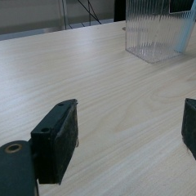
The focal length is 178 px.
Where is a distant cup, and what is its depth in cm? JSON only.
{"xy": [156, 33], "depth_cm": 28.5}
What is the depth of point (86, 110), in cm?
21.3
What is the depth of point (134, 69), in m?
0.302
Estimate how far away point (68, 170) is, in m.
0.151
